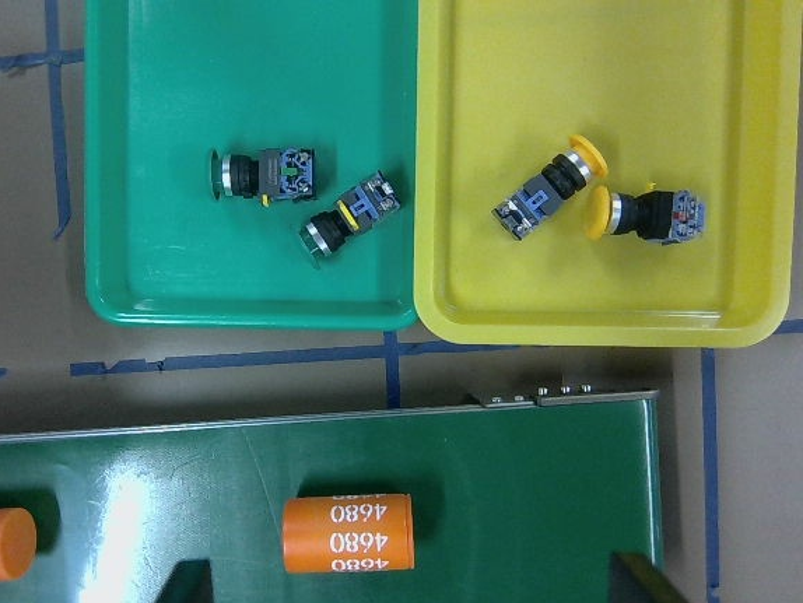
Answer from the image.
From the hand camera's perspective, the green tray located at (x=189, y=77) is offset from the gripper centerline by two hundred fourteen millimetres up.
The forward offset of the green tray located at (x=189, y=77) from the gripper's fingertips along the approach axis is three hundred fifty-four millimetres.
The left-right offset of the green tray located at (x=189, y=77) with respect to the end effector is one hundred forty millimetres left.
